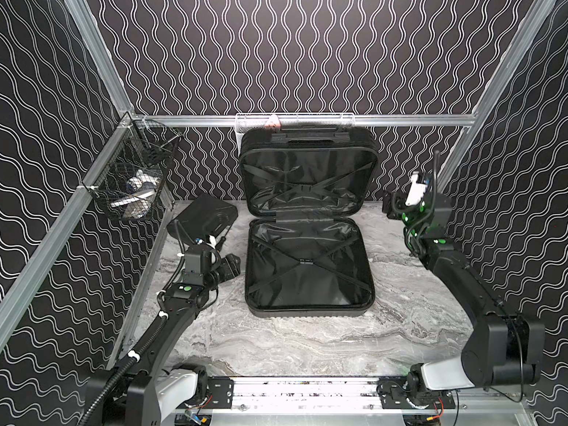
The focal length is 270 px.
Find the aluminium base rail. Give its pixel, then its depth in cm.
(341, 395), 76.9 cm
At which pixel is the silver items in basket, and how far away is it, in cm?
(137, 201), 74.9 cm
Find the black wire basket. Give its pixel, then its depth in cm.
(127, 182), 85.5 cm
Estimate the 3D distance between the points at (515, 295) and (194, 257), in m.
0.89
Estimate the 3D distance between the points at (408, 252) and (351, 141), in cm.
54.0
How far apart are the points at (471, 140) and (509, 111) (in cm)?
16.8
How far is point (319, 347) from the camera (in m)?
0.84
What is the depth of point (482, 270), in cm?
92.4
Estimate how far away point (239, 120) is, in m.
0.93
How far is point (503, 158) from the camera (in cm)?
83.8
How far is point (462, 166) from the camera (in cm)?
104.6
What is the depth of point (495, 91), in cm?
85.7
